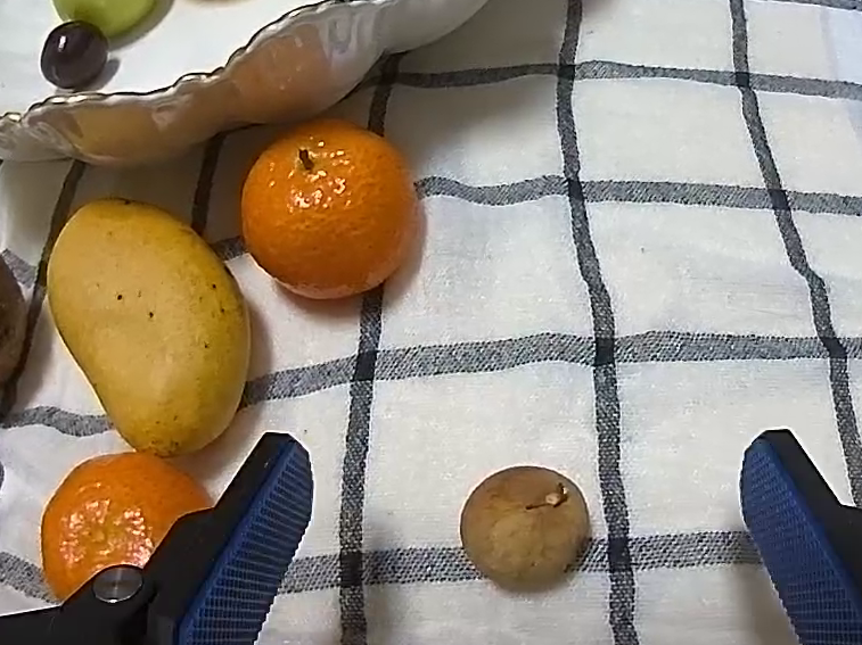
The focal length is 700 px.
Taking depth into account, the yellow mango at (150, 314) and the small brownish fruit at (524, 524) are 9.9 cm apart.
To grasp the small brownish fruit at (524, 524), the gripper must open about 2.7 cm.
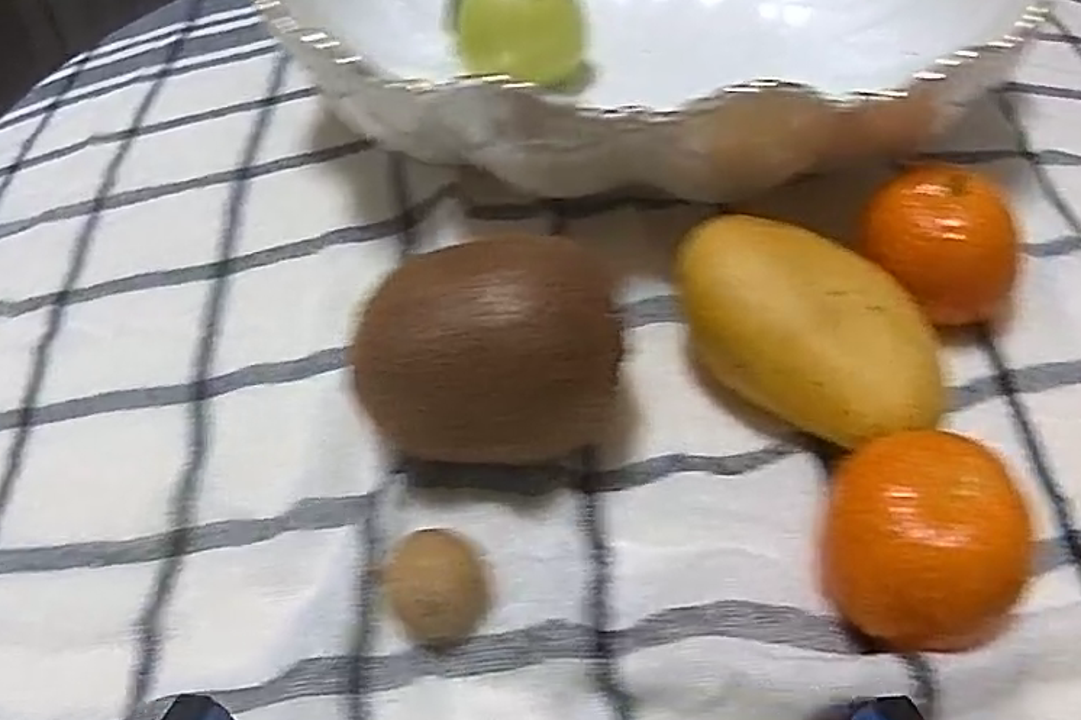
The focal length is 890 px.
Taking depth into account, the green round fruit at (516, 16) and the brown kiwi at (483, 351) are 16.1 cm apart.
To grasp the brown kiwi at (483, 351), the gripper must open about 5.9 cm.
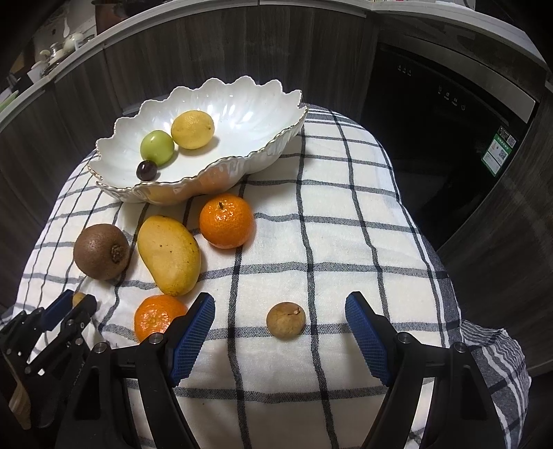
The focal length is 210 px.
Taking depth into account, the black appliance at (432, 145) and the small dark fruit at (147, 170) are 59.0 cm apart.
